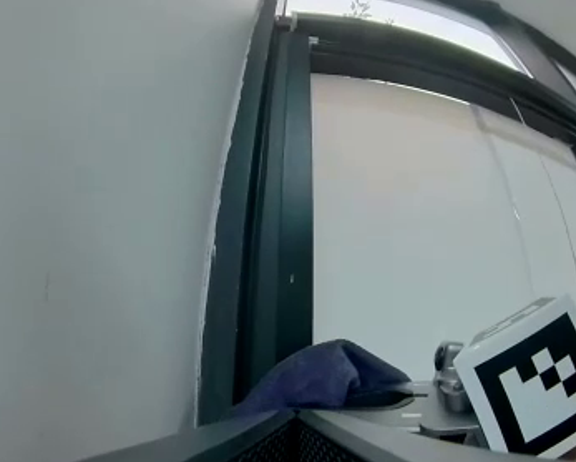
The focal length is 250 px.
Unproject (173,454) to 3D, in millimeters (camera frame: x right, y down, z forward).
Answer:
(-36, 65, 52)

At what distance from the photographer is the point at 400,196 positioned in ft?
1.196

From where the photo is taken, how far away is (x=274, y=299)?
0.208 m

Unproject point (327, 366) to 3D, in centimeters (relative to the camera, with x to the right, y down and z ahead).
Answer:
(2.4, 8.1, 13.4)

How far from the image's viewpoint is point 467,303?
29.6 cm

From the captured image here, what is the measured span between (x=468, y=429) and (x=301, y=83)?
395mm

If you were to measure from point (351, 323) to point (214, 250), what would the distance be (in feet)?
0.595

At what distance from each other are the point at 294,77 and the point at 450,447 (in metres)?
0.408

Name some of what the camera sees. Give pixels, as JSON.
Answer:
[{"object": "wall", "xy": [7, 175]}]

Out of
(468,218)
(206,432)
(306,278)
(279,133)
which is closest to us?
(206,432)

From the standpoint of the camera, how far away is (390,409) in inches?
4.27

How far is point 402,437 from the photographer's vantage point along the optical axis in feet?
0.199

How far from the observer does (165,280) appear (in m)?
0.161

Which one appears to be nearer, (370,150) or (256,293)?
(256,293)

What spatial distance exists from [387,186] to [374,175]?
27 millimetres

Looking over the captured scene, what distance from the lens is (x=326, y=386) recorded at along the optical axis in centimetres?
12.5

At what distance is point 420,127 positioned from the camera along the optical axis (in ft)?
1.430

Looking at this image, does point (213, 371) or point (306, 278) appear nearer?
point (213, 371)
